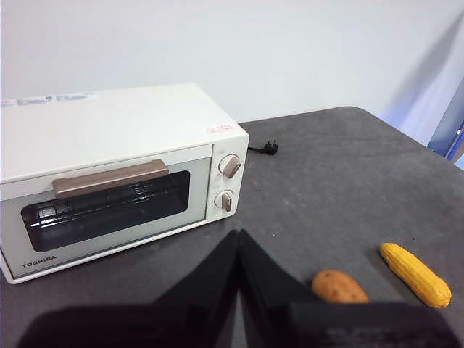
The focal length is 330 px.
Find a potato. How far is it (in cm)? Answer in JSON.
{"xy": [340, 288], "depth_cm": 48.5}
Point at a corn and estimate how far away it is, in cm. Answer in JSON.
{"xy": [415, 274], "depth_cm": 55.4}
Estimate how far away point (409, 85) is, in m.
1.298
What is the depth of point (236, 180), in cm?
55.7
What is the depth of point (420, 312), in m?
0.054
